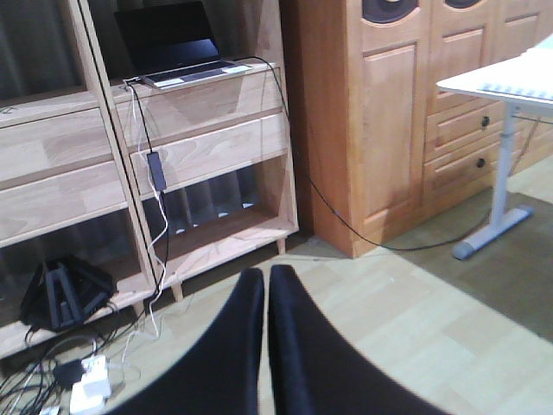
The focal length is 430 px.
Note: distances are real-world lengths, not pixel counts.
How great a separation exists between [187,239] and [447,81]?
3.682 ft

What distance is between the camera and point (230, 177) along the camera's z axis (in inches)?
76.39

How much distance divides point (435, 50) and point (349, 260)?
33.06 inches

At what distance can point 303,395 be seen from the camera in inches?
2.46

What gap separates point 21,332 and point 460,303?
139.6 centimetres

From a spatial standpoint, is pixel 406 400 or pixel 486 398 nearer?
pixel 406 400

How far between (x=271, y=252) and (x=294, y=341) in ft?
5.673

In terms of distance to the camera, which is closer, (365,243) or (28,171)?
(28,171)

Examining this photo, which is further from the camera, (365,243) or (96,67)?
(365,243)

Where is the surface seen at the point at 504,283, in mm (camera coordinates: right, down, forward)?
(811, 321, 1479)

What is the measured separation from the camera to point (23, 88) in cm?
140.3

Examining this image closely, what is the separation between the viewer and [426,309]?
1.404 m

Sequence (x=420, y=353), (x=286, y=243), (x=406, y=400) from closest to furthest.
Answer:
(x=406, y=400) < (x=420, y=353) < (x=286, y=243)

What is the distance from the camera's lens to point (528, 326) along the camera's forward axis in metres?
1.296

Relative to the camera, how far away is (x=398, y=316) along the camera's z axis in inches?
54.84

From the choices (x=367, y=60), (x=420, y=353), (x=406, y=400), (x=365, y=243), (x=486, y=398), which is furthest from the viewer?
(x=365, y=243)

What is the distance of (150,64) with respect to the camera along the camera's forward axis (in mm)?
1394

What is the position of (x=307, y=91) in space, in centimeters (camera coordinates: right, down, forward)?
(15.1, -35.7, 157.2)

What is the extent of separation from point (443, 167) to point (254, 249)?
0.876m

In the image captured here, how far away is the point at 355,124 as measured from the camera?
1461 mm

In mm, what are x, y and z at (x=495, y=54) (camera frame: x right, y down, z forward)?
(949, -558, 1795)

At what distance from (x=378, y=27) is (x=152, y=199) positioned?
3.044 feet

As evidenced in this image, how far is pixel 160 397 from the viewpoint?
0.206ft
